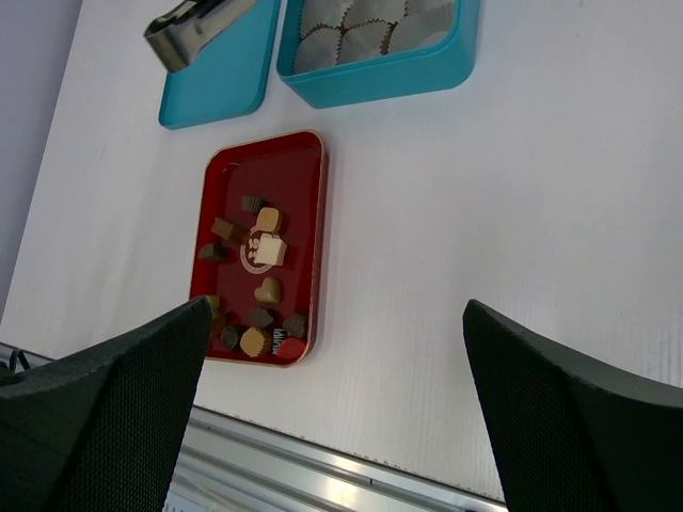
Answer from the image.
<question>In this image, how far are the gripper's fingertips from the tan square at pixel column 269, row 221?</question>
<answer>30.1 cm</answer>
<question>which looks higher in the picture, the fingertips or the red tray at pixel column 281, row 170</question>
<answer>The red tray at pixel column 281, row 170</answer>
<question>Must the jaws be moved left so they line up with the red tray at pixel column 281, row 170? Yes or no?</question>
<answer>Yes</answer>
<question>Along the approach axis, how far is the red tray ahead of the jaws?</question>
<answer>28.5 cm</answer>
